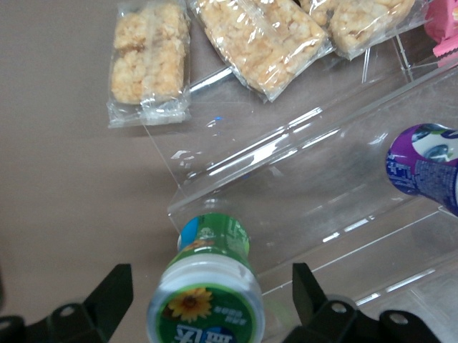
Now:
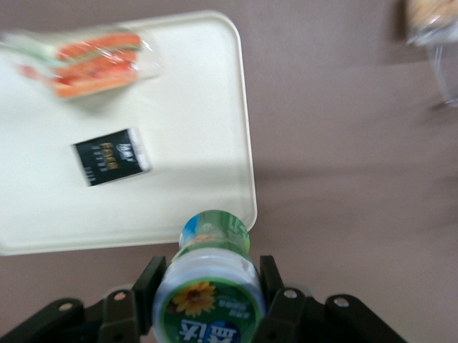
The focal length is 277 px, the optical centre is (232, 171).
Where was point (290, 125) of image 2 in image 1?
[29, 199]
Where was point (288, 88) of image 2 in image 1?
[20, 159]
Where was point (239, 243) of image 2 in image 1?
moved
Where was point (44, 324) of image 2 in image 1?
on the gripper
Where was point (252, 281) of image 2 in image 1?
moved
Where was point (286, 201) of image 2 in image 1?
[37, 283]
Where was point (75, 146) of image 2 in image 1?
out of view
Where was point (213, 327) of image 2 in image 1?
moved
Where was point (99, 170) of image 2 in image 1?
out of view
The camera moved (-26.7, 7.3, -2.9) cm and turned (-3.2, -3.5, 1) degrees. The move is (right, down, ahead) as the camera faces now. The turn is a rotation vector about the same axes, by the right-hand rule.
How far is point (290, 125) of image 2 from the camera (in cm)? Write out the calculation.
In image 1: (29, 199)
Lens distortion: small
Without the rotation = (29, 199) rotated by (3.2, 3.5, -1) degrees = (55, 186)
Disparity in x = 55 - 290 = -235 px
Pixels from centre = 55 - 232 = -177 px
Depth = (focal length * move right - pixels from centre * move ahead) / disparity = (277 * (-26.7) - (-177) * (-2.9)) / (-235) = (-7395.9 - 513.3) / (-235) = -7909.2 / (-235) = 33.7 cm
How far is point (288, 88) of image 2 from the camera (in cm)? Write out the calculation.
In image 1: (20, 159)
Lens distortion: small
Without the rotation = (20, 159) rotated by (3.2, 3.5, -1) degrees = (45, 148)
Disparity in x = 45 - 288 = -243 px
Pixels from centre = 45 - 232 = -187 px
Depth = (focal length * move right - pixels from centre * move ahead) / disparity = (277 * (-26.7) - (-187) * (-2.9)) / (-243) = (-7395.9 - 542.3) / (-243) = -7938.2 / (-243) = 32.7 cm
